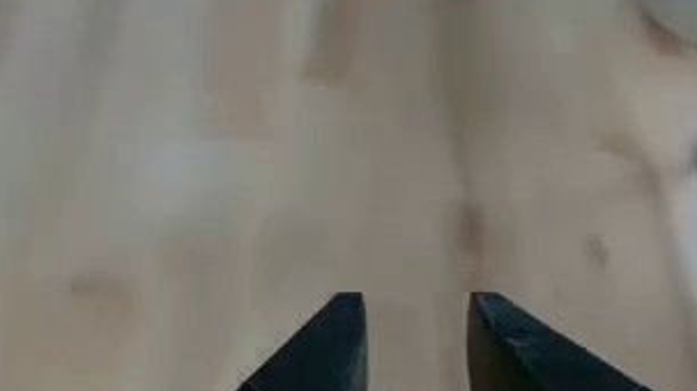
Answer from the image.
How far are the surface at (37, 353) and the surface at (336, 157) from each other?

about 6.5 inches

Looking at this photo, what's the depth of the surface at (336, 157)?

about 14.8 inches

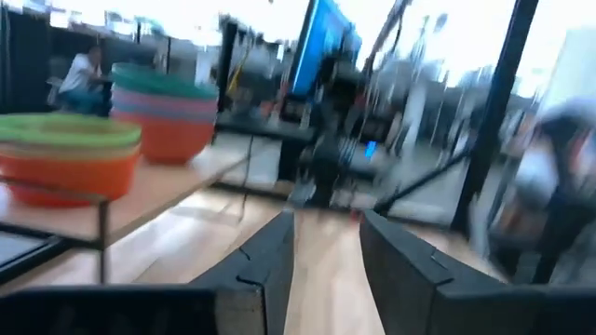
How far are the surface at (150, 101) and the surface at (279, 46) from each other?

about 44.0 inches

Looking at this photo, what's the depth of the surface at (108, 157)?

about 10.8 inches

